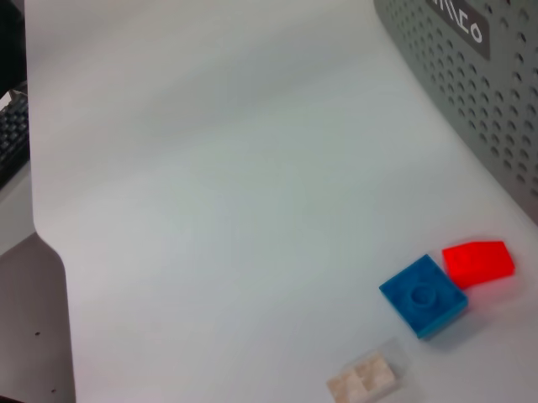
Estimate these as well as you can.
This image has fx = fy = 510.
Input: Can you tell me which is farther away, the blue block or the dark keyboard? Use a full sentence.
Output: Between the dark keyboard and the blue block, the one that lies farther from the camera is the dark keyboard.
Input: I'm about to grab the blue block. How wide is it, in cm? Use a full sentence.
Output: In reality, the blue block is 3.1 cm wide.
